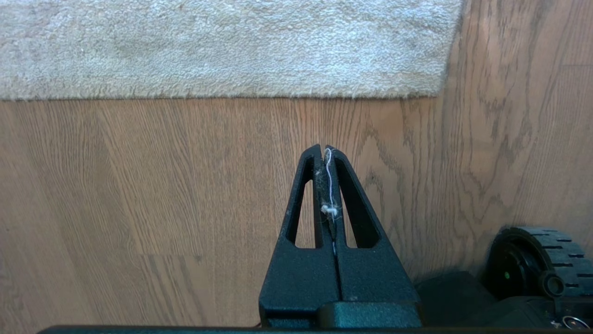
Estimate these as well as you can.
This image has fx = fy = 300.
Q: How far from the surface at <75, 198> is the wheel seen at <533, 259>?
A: Approx. 71.9cm
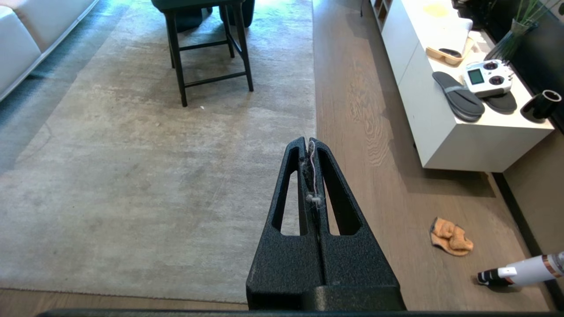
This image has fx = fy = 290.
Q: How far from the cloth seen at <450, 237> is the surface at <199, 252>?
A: Approx. 105.5cm
